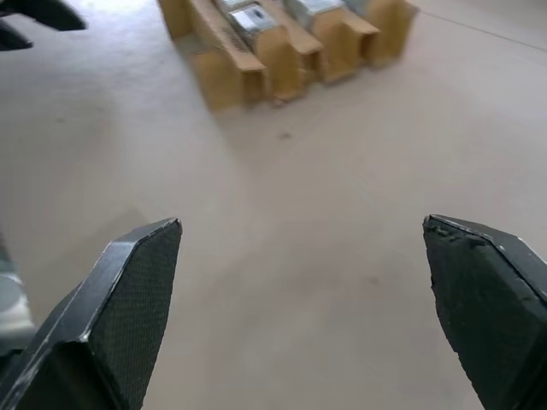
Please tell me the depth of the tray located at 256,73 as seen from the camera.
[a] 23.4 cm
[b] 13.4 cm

a

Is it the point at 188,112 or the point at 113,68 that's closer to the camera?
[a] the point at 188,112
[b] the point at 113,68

a

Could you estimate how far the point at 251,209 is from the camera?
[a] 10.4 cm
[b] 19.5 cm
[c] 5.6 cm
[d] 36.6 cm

b

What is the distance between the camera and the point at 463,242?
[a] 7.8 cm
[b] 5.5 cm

a

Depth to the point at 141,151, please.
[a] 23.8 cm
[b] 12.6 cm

a

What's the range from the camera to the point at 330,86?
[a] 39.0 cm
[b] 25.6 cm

b

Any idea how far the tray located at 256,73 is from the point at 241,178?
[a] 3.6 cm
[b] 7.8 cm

b

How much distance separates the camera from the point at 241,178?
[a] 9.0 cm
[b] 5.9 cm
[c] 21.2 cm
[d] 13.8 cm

c

